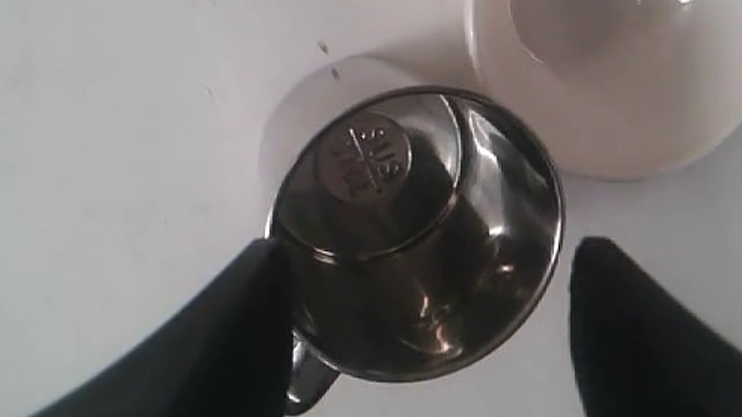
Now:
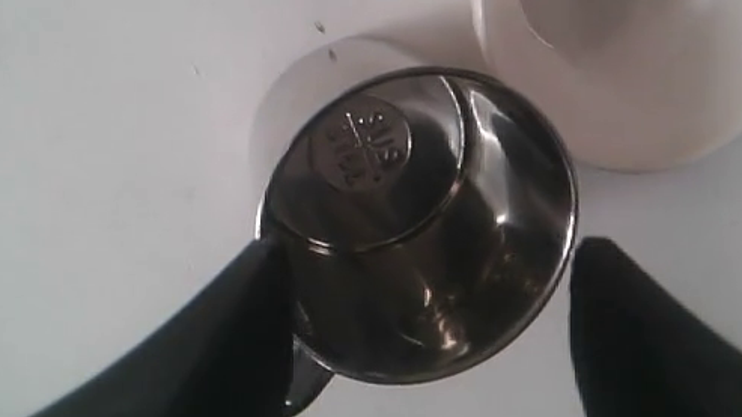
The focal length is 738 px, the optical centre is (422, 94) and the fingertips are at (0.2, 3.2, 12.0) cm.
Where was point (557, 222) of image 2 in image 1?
[547, 232]
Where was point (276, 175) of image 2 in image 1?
[283, 187]
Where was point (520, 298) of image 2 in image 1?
[511, 304]
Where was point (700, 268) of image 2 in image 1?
[692, 272]
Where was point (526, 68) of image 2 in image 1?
[517, 84]
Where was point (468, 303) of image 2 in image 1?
[463, 310]
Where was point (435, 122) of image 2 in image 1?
[434, 137]
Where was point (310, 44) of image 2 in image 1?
[314, 63]
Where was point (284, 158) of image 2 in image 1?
[291, 171]
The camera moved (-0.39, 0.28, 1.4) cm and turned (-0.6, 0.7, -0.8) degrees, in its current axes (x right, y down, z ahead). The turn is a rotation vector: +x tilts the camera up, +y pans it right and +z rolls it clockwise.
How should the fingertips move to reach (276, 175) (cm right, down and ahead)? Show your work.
Same point in image 1: (283, 187)
Lens distortion: small
With the camera's turn undone = (283, 187) rotated by (0.6, -0.7, 0.8) degrees = (273, 177)
Shift in x = 273 - 276 = -3 px, too small to triangulate
Depth ≈ 17.3 cm
Right of the camera = (x - centre x) · depth / focal length = (276 - 422) · 17.3 / 738 = -3.4 cm
Down from the camera = (y - centre y) · depth / focal length = (175 - 94) · 17.3 / 738 = 1.9 cm
From the fingertips = (right, down, depth) - fingertips = (-3.4, 1.9, 17.3) - (0.2, 3.2, 12.0) = (-3.6, -1.3, 5.3) cm
Between the fingers? no
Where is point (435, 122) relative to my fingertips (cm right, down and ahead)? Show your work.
Same point in image 1: (434, 137)
Lens distortion: small
With the camera's turn undone = (434, 137) rotated by (0.6, -0.7, 0.8) degrees = (424, 129)
Shift in x = 424 - 435 = -11 px
Pixels from centre = 424 - 422 = 2 px
Depth = (focal length · move right - pixels from centre · move ahead) / shift = (738 · (-0.39) - 2 · 1.4) / (-11) = (-287.82 - 2.8) / (-11) = -290.62 / (-11) = 26.4 cm
Right of the camera = (x - centre x) · depth / focal length = (435 - 422) · 26.4 / 738 = 0.5 cm
Down from the camera = (y - centre y) · depth / focal length = (122 - 94) · 26.4 / 738 = 1.0 cm
From the fingertips = (right, down, depth) - fingertips = (0.5, 1.0, 26.4) - (0.2, 3.2, 12.0) = (0.3, -2.2, 14.4) cm
Between the fingers? no
